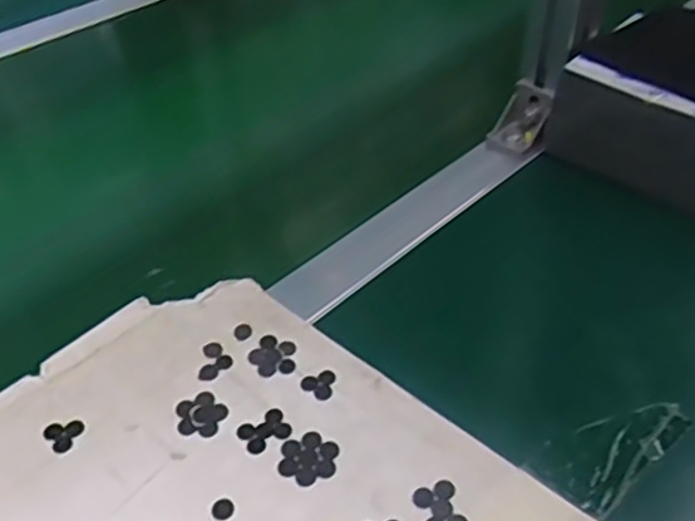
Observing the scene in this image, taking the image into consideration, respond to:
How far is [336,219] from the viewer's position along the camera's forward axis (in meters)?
2.440

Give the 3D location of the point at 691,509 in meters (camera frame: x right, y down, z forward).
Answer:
(0.167, 0.120, 0.367)

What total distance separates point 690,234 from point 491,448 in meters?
0.238

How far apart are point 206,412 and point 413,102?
1.641 meters

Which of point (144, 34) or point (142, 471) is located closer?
point (142, 471)

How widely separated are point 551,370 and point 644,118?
7.92 inches

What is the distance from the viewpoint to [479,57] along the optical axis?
1.682m

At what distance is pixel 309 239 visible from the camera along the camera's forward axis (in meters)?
2.250

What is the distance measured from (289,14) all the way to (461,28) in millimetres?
504

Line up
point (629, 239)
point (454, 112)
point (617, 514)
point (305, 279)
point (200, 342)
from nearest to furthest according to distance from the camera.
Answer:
point (617, 514) < point (200, 342) < point (629, 239) < point (305, 279) < point (454, 112)

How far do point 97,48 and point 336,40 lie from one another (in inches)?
27.63

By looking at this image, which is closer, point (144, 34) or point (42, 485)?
point (42, 485)

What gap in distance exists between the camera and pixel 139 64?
56.33 inches

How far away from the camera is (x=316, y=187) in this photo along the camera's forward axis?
2398 millimetres

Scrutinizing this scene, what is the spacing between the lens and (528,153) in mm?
587

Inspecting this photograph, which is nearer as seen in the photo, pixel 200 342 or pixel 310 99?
pixel 200 342

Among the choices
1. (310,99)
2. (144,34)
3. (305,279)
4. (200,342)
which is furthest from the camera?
(310,99)

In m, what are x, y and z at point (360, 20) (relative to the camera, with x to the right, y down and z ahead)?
(0.032, -0.573, 1.832)

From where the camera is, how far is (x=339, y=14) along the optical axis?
1.856 m

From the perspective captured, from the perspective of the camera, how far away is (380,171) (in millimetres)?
2275

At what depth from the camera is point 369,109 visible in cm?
205.9

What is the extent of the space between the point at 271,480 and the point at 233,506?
0.072 feet

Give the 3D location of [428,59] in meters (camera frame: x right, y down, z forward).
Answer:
(0.193, -0.477, 1.813)
